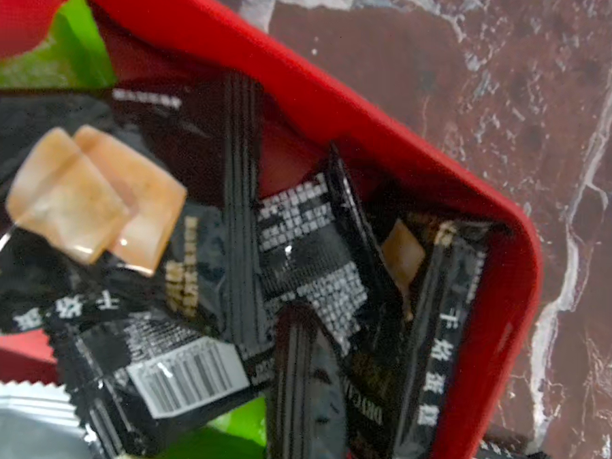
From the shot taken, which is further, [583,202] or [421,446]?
[583,202]

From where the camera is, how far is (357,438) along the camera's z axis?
0.124 m

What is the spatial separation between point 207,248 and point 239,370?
0.031 meters

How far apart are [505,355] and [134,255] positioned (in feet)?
0.290

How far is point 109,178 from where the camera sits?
88 mm

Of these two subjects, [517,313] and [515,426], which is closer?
[517,313]

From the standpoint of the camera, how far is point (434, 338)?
0.113 m

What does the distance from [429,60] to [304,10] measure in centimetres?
4.6

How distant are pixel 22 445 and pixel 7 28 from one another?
0.312 feet

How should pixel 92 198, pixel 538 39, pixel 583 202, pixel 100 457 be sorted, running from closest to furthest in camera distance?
pixel 92 198 → pixel 100 457 → pixel 538 39 → pixel 583 202

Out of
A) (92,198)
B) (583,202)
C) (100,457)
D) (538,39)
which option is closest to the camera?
(92,198)

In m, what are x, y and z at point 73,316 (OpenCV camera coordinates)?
(-0.050, 0.018, 0.097)

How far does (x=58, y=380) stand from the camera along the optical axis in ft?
0.394

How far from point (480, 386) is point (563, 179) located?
11.2 cm

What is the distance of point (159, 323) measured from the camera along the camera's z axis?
0.104m

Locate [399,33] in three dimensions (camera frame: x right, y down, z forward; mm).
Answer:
(30, -57, 154)

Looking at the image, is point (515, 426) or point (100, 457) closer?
point (100, 457)

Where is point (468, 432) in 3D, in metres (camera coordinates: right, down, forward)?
(0.040, 0.047, 0.111)

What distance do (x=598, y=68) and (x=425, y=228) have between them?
5.07 inches

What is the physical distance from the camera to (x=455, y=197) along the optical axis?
0.114 meters

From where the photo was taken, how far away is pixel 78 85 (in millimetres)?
109

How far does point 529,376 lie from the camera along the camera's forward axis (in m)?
0.200

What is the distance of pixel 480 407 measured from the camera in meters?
0.111
